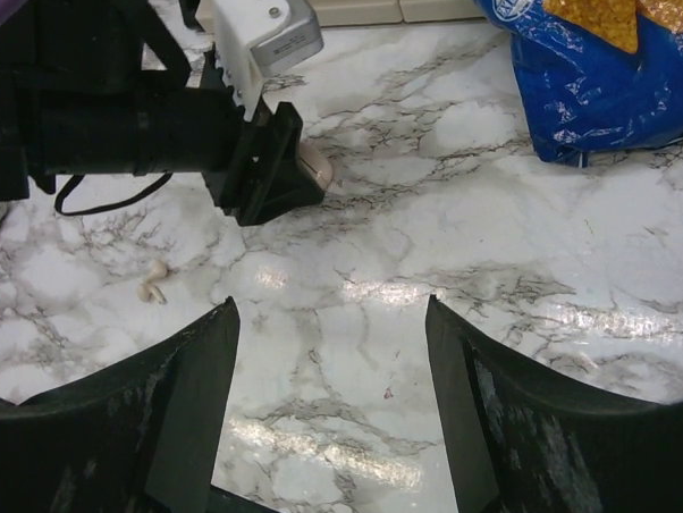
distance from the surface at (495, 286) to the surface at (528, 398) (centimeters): 27.3
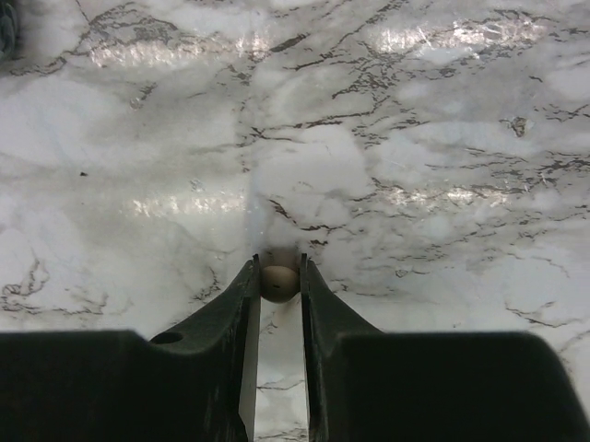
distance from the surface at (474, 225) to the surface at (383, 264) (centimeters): 3.9
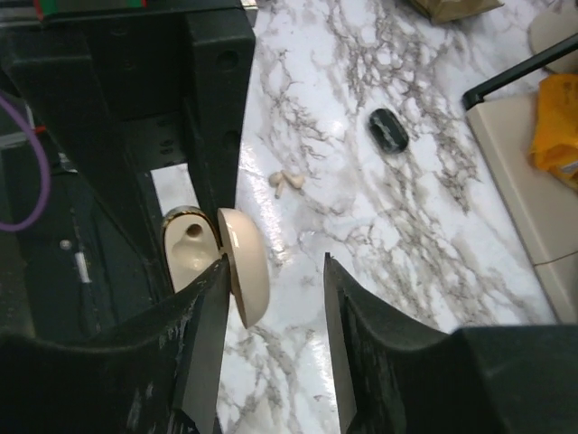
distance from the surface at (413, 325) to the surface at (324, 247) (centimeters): 36.3
